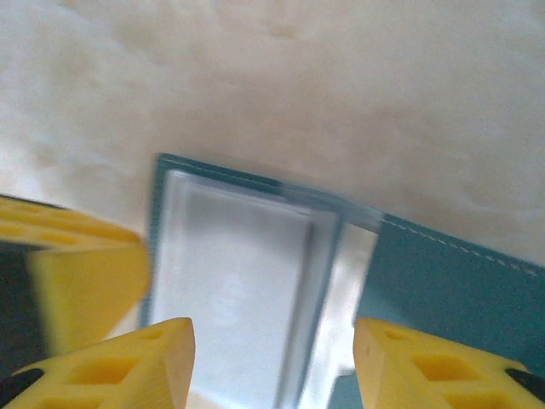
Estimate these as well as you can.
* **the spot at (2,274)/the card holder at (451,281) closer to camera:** The spot at (2,274).
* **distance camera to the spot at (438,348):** 7cm.
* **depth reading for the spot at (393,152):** 12cm.
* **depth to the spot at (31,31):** 17cm.
